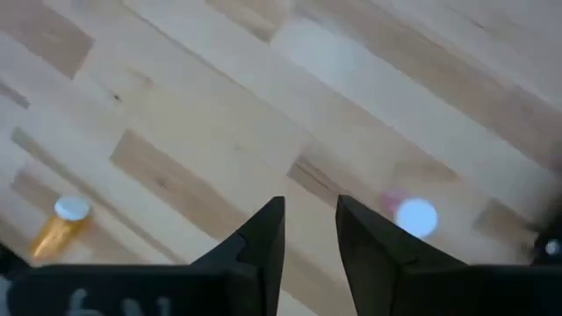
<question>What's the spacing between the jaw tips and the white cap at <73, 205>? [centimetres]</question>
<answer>Around 26.9 centimetres.</answer>
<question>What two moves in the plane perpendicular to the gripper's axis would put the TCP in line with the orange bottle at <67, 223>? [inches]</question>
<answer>Left by 8.8 inches and down by 3.9 inches.</answer>
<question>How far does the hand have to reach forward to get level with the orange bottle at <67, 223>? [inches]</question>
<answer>Around 5.5 inches.</answer>
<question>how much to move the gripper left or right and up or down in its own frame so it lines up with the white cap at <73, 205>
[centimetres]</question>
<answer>Left by 21.4 centimetres and down by 8.1 centimetres.</answer>
